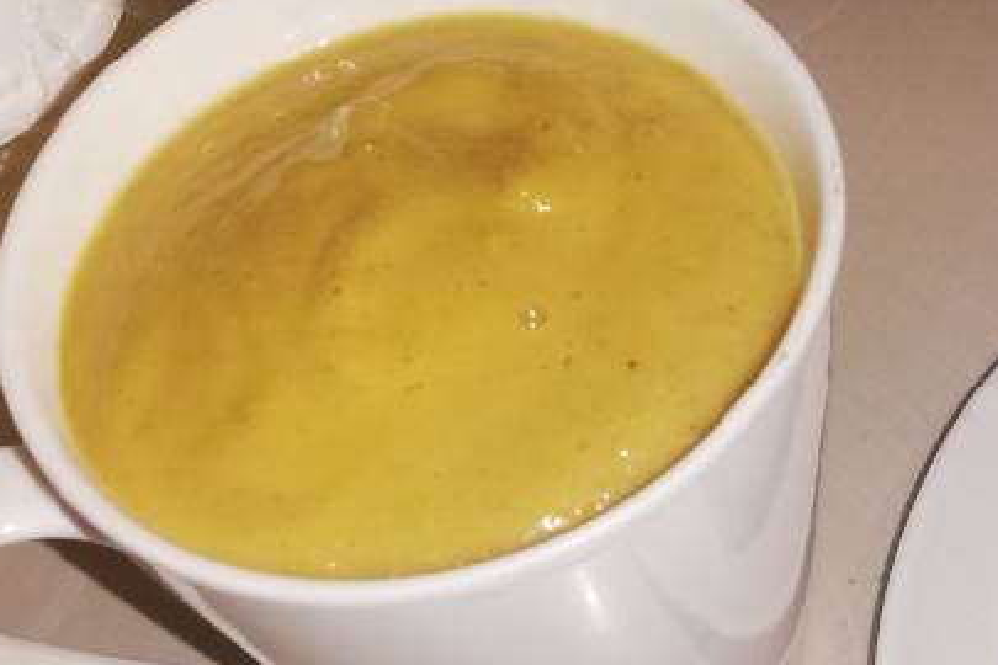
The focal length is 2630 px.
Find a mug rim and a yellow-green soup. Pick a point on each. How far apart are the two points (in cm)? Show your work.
Mug rim: at (506, 562), depth ≈ 26.8 cm
Yellow-green soup: at (430, 296), depth ≈ 28.7 cm
Difference in the image plane ≈ 3.1 cm
Depth difference = 28.7 − 26.8 = 1.9 cm
Distance = √(difference in the image plane² + depth difference²) = √(3.1² + 1.9²) = 3.6 cm
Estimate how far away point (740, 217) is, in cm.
29.9
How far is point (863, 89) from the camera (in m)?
0.46
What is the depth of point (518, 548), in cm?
27.6
